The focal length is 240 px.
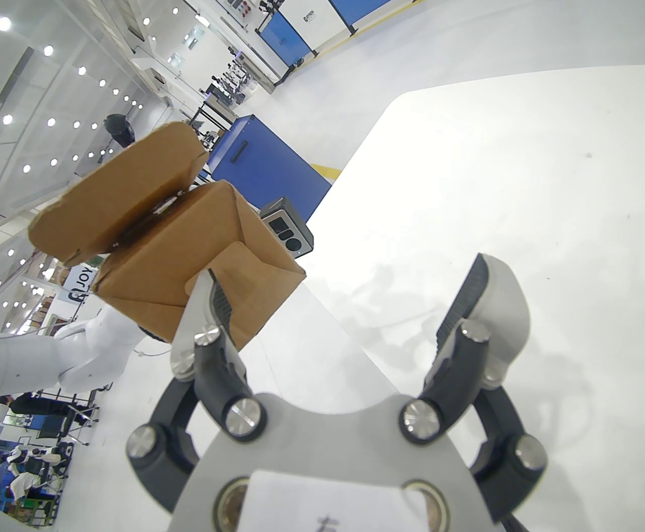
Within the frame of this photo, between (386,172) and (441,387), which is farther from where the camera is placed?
(386,172)

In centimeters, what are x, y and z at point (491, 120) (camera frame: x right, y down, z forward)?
(30.0, -24.9, 44.8)

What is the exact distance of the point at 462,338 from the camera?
0.072 meters

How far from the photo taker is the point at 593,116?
0.331m

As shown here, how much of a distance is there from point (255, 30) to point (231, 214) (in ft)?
22.018

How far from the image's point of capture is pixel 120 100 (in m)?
4.968

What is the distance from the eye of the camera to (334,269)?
1.755 feet

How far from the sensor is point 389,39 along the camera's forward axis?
276.0cm

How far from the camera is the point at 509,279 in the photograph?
8.2cm

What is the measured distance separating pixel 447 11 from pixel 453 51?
2.649 ft

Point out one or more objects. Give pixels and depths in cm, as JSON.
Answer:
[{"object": "carton", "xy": [166, 241], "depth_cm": 11.7}, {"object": "table", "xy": [478, 176], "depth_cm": 41.3}]

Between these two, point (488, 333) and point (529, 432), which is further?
point (529, 432)

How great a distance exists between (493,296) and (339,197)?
23.37 inches

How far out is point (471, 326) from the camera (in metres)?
0.074

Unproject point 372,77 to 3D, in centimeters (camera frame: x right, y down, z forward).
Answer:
(44.7, -189.7, 258.3)

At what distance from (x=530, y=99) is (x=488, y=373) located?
55.2 centimetres

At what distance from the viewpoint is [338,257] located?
0.545m
